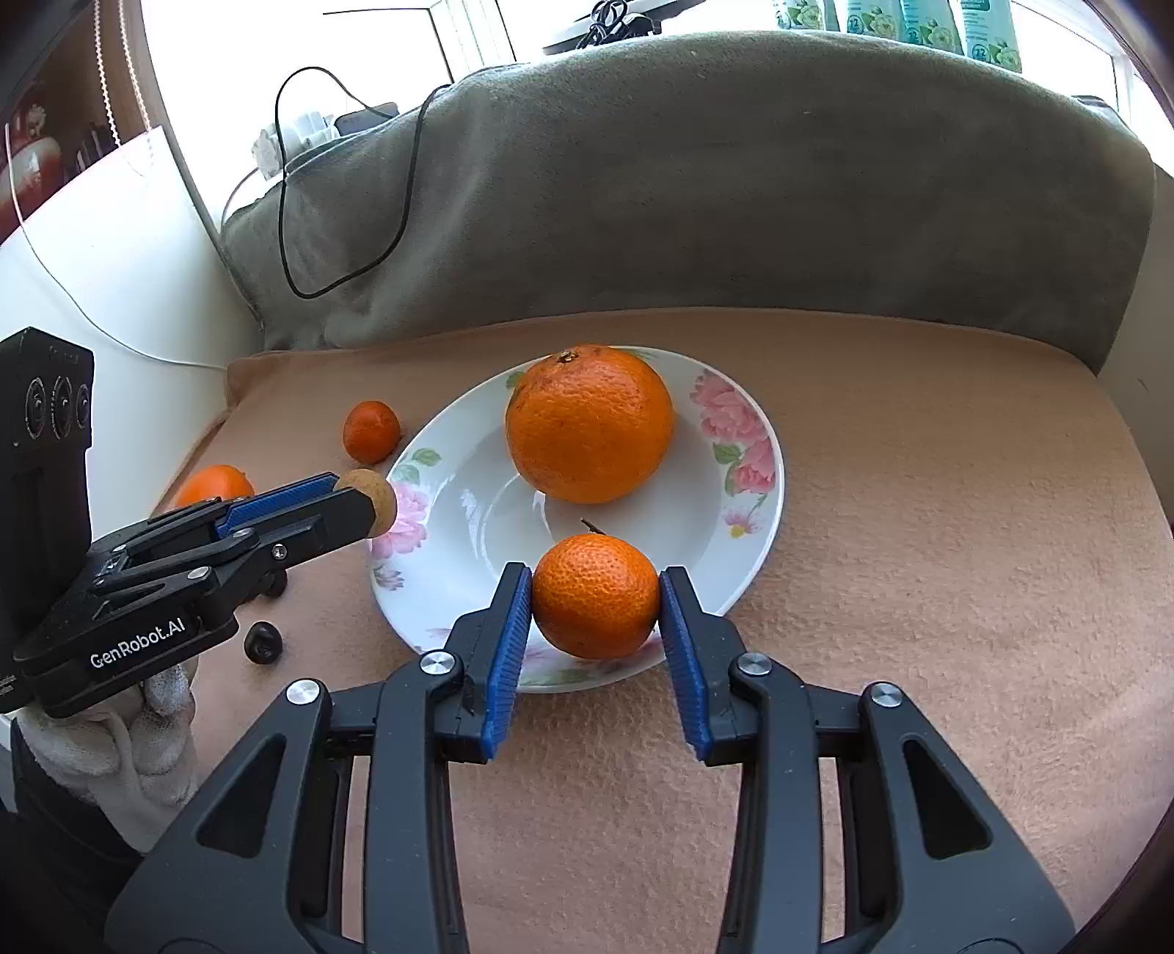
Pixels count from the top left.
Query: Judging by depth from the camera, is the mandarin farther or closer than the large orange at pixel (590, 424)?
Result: closer
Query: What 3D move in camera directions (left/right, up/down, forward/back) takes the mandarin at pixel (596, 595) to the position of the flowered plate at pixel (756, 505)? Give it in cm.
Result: 5.8 cm right; 1.7 cm up; 4.7 cm forward
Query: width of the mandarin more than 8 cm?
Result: no
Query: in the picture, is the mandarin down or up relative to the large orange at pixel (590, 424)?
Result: down
